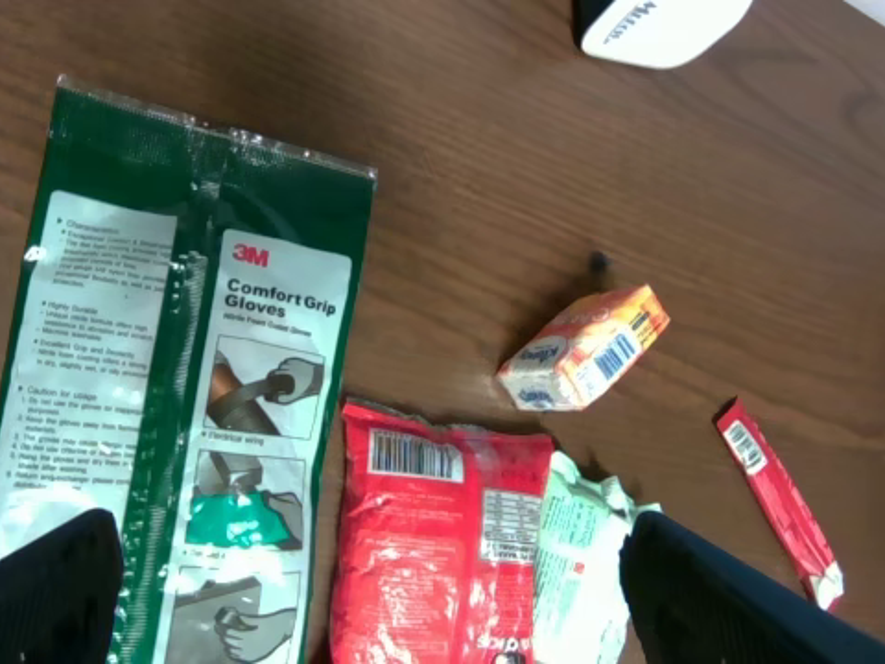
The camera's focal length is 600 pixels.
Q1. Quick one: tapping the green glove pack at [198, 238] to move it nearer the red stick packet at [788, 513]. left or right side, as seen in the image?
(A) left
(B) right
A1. A

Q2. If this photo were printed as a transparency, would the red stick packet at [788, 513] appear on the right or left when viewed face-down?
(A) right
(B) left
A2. B

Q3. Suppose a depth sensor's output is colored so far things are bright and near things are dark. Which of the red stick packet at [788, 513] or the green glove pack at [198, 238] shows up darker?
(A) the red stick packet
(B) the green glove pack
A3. B

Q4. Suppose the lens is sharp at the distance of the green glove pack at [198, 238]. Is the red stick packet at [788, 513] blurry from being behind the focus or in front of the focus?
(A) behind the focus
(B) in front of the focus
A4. A

